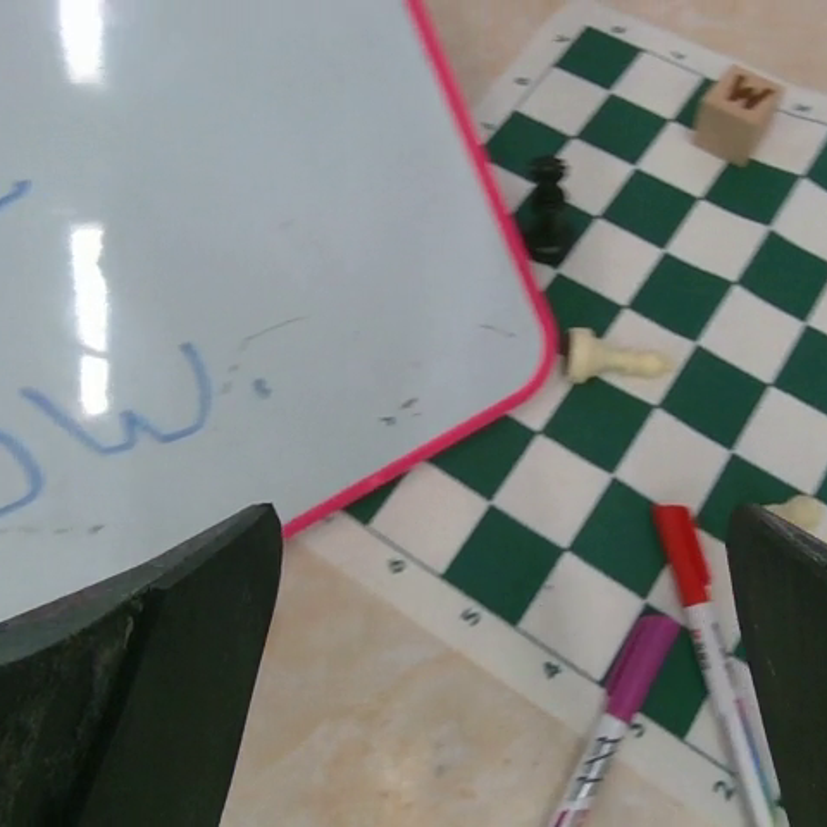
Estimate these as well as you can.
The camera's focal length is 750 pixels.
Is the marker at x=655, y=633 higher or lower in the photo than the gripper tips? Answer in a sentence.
The marker at x=655, y=633 is lower in the photo.
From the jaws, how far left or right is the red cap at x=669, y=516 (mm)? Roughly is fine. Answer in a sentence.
The sideways correction needed to align the end effector with the red cap at x=669, y=516 is 61mm to the right.
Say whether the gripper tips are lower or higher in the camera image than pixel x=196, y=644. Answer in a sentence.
The gripper tips are higher in the camera image.
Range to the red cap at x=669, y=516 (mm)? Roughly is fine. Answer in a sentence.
In this image, the depth of the red cap at x=669, y=516 is roughly 296mm.
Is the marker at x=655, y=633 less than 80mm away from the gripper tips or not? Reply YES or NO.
NO
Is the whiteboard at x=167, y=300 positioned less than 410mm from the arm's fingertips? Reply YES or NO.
YES
